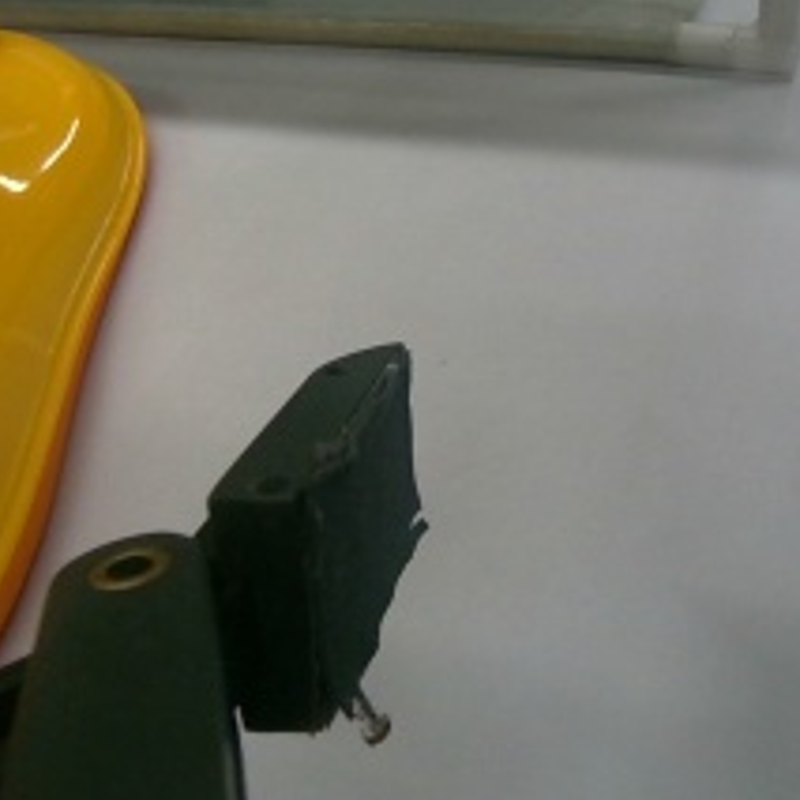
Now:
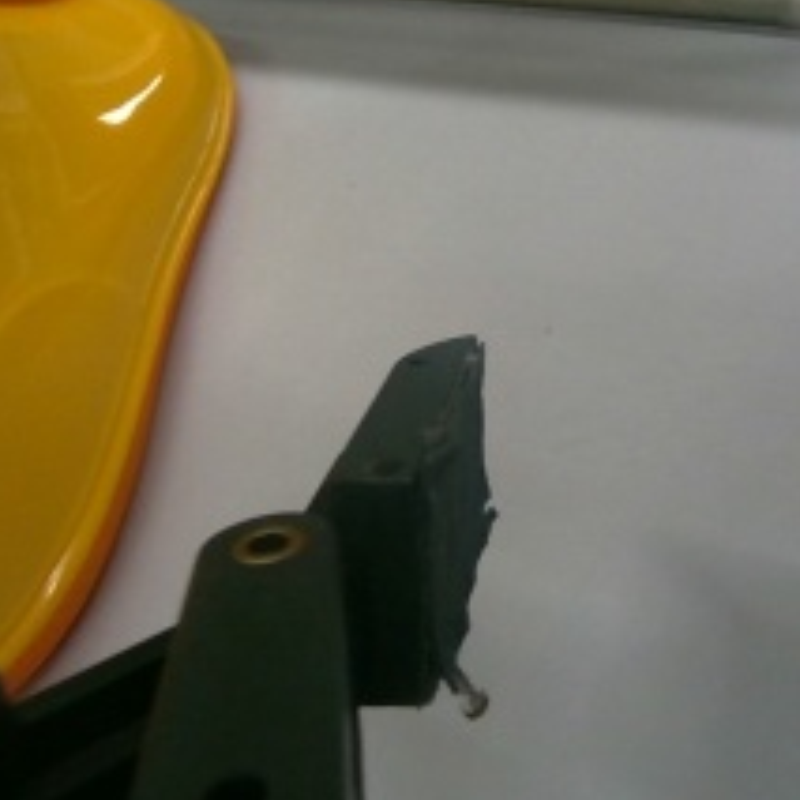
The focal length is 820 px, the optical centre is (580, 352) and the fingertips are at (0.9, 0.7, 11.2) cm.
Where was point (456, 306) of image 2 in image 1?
[369, 337]
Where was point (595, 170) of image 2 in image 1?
[495, 206]
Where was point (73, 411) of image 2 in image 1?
out of view
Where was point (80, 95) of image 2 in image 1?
out of view
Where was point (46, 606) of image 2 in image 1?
out of view
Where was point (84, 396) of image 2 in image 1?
out of view
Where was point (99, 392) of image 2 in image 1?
[7, 439]
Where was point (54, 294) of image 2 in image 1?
out of view
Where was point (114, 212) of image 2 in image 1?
[24, 263]
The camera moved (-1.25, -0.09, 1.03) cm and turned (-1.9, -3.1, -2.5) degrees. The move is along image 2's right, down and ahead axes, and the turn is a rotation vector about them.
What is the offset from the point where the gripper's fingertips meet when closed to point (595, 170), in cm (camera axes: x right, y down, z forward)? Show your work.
In image 1: (495, 206)
Lens distortion: small
Corrected for the turn = (495, 206) rotated by (1.9, 3.1, 2.5) degrees = (546, 176)
Disparity in x = 546 - 595 = -49 px
Pixels from centre = 546 - 580 = -34 px
Depth = (focal length * move right - pixels from centre * move ahead) / disparity = (820 * (-1.25) - (-34) * 1.03) / (-49) = (-1025 - (-35.02)) / (-49) = -989.98 / (-49) = 20.2 cm
Right of the camera = (x - centre x) * depth / focal length = (595 - 580) * 20.2 / 820 = 0.4 cm
Down from the camera = (y - centre y) * depth / focal length = (170 - 352) * 20.2 / 820 = -4.5 cm
Offset = (right, down, depth) - fingertips = (0.4, -4.5, 20.2) - (0.9, 0.7, 11.2) = (-0.5, -5.2, 9.0) cm
Is that point where the fingertips would close? no
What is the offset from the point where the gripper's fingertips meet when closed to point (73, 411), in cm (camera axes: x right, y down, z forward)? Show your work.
In image 1: out of view, so can't triangulate
Depth: about 15.7 cm
Right of the camera = (x - centre x) * depth / focal length = (73 - 580) * 15.7 / 820 = -9.7 cm
Down from the camera = (y - centre y) * depth / focal length = (411 - 352) * 15.7 / 820 = 1.1 cm
Offset = (right, down, depth) - fingertips = (-9.7, 1.1, 15.7) - (0.9, 0.7, 11.2) = (-10.6, 0.4, 4.5) cm
Is that point where the fingertips would close? no
